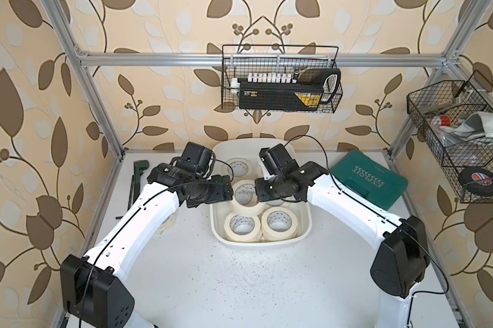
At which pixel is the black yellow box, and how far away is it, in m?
(309, 91), 0.847 m
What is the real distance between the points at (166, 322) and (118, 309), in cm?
46.3
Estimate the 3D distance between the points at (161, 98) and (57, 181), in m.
0.45
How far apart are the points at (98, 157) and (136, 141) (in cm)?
17.4
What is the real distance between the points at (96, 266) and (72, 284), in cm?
4.3
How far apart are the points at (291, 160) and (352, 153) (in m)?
0.59
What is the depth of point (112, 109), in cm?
111.0
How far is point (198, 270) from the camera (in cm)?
90.6
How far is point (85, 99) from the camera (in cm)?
103.1
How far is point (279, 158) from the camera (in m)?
0.68
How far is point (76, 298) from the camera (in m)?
0.45
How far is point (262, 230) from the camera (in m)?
0.93
